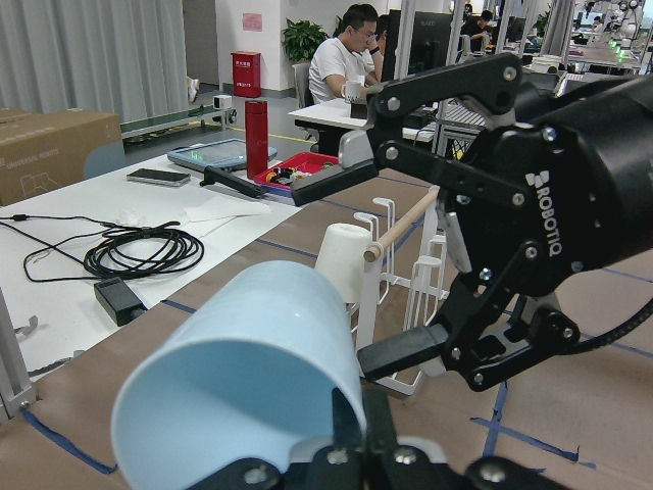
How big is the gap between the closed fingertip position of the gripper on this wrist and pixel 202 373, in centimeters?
6.9

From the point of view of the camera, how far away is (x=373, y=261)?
49.9 centimetres

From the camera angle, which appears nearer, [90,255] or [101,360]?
[101,360]

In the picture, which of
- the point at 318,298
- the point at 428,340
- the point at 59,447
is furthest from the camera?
the point at 59,447

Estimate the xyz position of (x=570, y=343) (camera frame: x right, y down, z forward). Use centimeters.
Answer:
(11.2, 4.6, 22.1)

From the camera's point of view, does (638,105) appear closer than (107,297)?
Yes

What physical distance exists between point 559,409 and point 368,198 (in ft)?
2.12

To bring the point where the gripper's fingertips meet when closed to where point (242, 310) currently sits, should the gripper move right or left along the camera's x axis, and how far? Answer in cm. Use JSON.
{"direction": "left", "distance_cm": 4.1}

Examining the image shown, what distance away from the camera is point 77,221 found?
107.3cm

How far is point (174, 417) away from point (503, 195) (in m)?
0.15

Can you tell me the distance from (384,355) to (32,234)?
1.03m

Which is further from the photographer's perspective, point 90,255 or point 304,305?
point 90,255

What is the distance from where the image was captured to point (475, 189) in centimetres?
19.3

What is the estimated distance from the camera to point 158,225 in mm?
1083

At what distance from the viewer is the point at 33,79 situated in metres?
3.17

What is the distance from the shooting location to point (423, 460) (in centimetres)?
11.2

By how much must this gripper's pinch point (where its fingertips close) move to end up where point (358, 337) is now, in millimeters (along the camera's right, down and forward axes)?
(21, 50, 392)

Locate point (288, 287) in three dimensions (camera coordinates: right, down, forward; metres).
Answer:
(-0.016, 0.016, 0.180)

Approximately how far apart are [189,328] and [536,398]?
52.3 centimetres

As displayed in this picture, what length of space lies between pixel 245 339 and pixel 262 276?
0.185 feet

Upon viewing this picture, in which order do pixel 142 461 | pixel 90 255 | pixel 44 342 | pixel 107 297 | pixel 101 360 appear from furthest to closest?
pixel 90 255
pixel 107 297
pixel 44 342
pixel 101 360
pixel 142 461

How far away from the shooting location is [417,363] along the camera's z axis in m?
0.22

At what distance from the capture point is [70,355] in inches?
26.86

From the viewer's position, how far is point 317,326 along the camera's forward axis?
15.8cm

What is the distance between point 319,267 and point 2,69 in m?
3.41

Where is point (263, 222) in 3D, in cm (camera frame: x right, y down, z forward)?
(-16.1, -5.4, 113.3)

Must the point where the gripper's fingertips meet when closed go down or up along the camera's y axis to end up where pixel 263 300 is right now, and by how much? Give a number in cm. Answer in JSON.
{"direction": "up", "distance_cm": 3.9}
